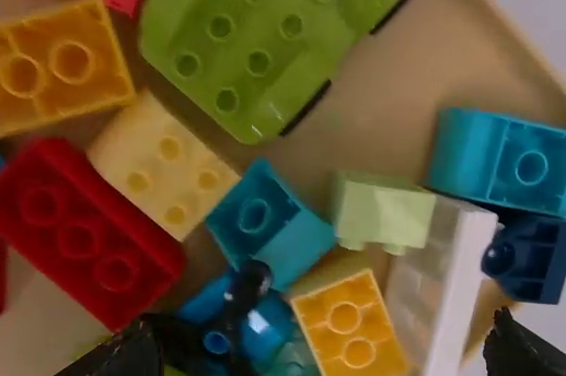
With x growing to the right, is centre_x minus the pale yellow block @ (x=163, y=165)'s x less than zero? No.
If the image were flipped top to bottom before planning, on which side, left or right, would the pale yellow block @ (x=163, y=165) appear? Left.
